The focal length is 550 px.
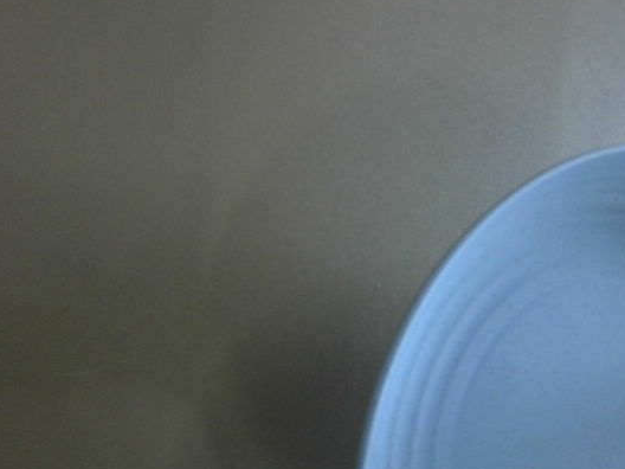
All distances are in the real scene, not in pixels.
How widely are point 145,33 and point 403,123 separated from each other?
0.380 ft

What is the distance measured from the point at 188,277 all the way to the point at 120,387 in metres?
0.046

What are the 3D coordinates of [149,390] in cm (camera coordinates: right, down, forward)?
(-5.9, 5.7, 20.2)

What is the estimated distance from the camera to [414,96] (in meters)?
0.254

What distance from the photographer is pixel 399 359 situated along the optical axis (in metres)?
0.170

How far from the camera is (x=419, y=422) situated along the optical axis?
0.177 metres

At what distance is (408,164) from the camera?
0.249 m

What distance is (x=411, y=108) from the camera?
253mm

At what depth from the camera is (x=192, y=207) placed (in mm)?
214

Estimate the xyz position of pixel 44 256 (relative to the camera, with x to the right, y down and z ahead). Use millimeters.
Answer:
(-95, 8, 195)

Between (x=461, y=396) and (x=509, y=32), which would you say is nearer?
(x=461, y=396)

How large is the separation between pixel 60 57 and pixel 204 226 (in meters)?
0.082

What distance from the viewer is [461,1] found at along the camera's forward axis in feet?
0.885

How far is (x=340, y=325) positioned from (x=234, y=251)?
0.053m

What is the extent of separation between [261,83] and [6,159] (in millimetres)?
100

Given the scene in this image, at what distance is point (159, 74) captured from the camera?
8.51 inches

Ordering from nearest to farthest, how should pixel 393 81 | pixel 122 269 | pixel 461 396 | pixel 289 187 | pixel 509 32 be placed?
pixel 461 396
pixel 122 269
pixel 289 187
pixel 393 81
pixel 509 32

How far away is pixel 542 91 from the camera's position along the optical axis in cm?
28.0

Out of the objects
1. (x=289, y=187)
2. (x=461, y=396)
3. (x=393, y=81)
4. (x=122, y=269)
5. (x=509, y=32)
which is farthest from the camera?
(x=509, y=32)

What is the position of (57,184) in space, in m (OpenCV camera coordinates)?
(-0.092, -0.018, 0.199)

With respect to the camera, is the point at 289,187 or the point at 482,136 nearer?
the point at 289,187

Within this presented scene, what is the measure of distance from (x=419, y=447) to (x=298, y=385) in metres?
0.059

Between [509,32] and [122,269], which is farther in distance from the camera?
[509,32]
